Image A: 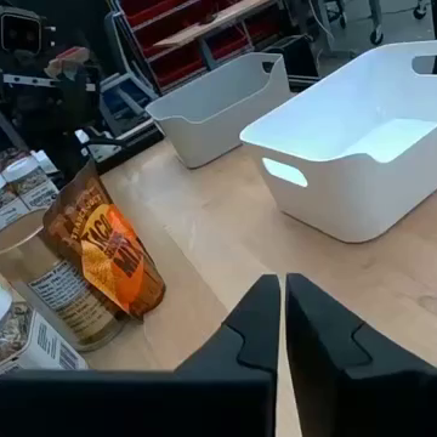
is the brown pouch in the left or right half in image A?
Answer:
left
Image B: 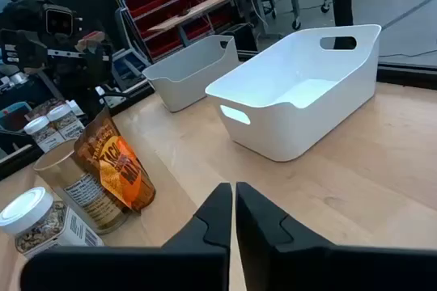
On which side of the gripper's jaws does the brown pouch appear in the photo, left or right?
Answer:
left
